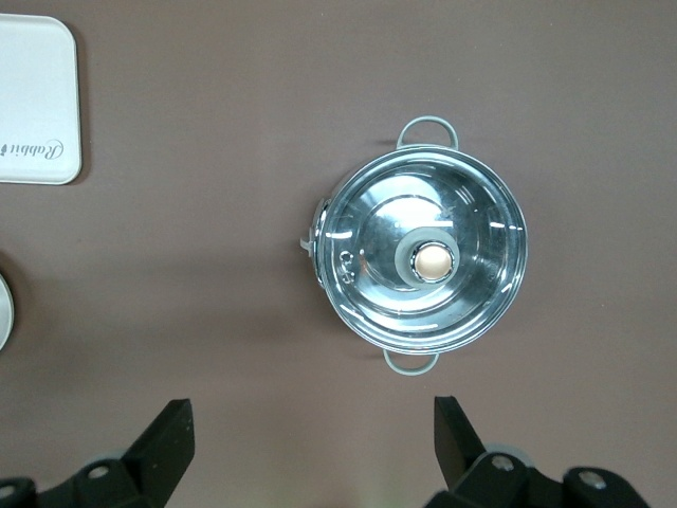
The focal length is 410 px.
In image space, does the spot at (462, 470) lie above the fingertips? no
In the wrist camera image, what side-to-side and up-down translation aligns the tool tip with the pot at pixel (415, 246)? 3.5 inches to the right, 1.5 inches up
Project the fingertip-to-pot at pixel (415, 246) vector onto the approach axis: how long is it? 10.5 inches
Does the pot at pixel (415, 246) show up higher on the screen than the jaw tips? yes
